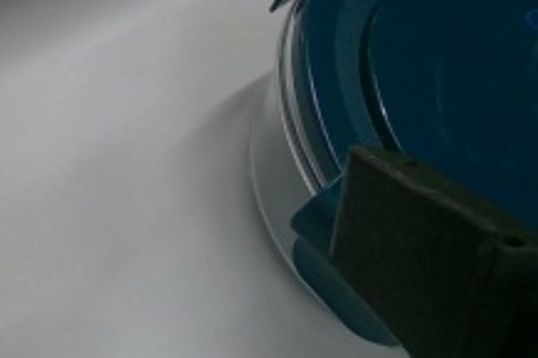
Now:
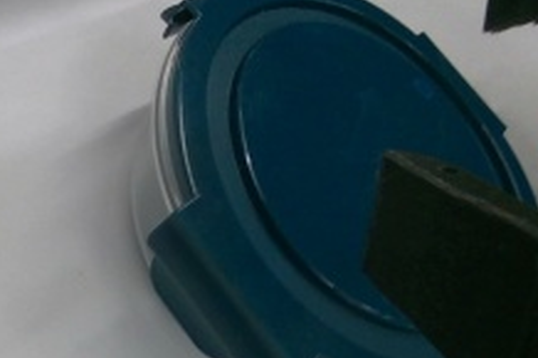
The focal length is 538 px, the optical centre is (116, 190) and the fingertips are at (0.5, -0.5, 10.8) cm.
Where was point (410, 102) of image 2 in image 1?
out of view
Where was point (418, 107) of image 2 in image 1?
out of view
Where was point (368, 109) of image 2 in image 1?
[512, 57]
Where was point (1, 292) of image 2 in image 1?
[128, 284]
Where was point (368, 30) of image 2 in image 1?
out of view
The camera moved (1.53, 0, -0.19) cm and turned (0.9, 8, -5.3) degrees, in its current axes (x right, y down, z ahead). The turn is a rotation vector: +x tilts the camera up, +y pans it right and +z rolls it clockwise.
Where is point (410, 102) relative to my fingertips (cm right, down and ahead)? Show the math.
Same point in image 1: out of view, so can't triangulate
Estimated depth: about 18.9 cm
Right of the camera = (x - centre x) * depth / focal length = (410 - 116) * 18.9 / 538 = 10.3 cm
Down from the camera = (y - centre y) * depth / focal length = (102 - 190) * 18.9 / 538 = -3.1 cm
Offset = (right, down, depth) - fingertips = (10.3, -3.1, 18.9) - (0.5, -0.5, 10.8) = (9.8, -2.6, 8.1) cm
If I closed now, would that point be between the fingertips? no
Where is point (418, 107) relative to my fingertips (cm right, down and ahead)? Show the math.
Same point in image 1: out of view, so can't triangulate
Estimated depth: about 19.0 cm
Right of the camera: about 10.8 cm
Down from the camera: about -3.0 cm
Offset = (right, down, depth) - fingertips = (10.8, -3.0, 19.0) - (0.5, -0.5, 10.8) = (10.3, -2.5, 8.2) cm
If I closed now, would that point be between the fingertips? no
